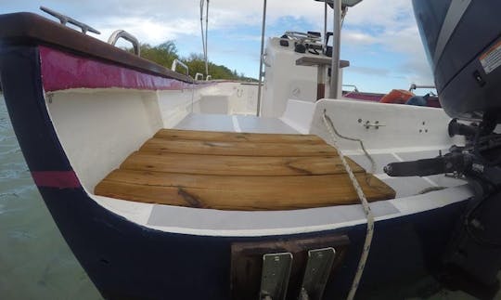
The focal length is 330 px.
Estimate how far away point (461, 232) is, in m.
1.08
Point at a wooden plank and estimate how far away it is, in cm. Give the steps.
Pixel: (249, 196)
Edge pixels: (98, 193), (393, 193)
Size in the image = 393 - 98 = 295 px
True size ≈ 83.0 cm
Distance from the camera = focal length * true size / size in the image = 330 * 83.0 / 295 = 92.8 cm
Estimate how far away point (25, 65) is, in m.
0.64
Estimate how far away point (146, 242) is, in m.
0.78
